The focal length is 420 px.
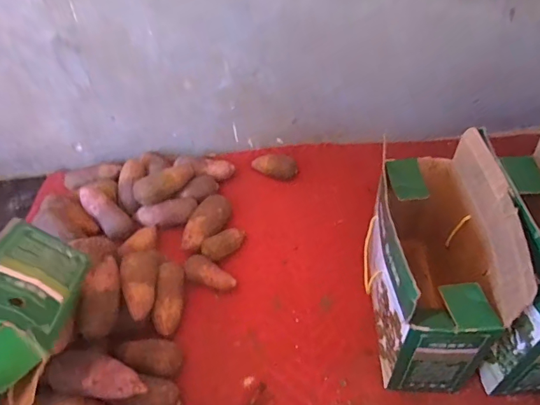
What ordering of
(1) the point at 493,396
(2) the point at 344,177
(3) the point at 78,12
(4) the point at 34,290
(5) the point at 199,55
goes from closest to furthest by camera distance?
(4) the point at 34,290, (1) the point at 493,396, (3) the point at 78,12, (5) the point at 199,55, (2) the point at 344,177

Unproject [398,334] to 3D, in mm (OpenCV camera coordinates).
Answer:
(201, 207, 658)

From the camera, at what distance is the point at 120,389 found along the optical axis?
714 millimetres

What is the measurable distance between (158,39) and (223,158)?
35.3cm

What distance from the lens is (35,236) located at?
665 millimetres

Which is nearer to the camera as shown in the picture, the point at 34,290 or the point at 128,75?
the point at 34,290

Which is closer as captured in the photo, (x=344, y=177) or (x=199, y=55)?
(x=199, y=55)

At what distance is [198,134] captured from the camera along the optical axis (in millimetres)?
1155

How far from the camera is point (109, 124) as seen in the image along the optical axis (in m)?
1.11

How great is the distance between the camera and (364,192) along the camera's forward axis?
1.07 metres

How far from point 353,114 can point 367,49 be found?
172mm

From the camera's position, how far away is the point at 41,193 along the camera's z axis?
3.755 feet

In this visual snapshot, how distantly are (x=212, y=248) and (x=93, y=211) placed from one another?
322mm

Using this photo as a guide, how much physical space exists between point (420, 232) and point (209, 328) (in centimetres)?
49.4

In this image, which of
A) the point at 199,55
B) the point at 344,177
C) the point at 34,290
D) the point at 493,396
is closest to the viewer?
the point at 34,290

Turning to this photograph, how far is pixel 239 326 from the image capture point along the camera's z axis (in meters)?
0.89

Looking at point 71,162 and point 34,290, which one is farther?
point 71,162

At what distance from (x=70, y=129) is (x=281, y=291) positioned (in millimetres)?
703

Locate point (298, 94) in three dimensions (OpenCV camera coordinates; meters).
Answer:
(0.072, -0.274, 1.069)

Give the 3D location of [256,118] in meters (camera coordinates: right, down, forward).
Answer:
(-0.035, -0.228, 1.136)

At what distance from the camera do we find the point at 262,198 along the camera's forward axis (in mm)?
1108

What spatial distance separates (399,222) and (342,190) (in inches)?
7.96

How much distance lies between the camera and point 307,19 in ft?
3.06
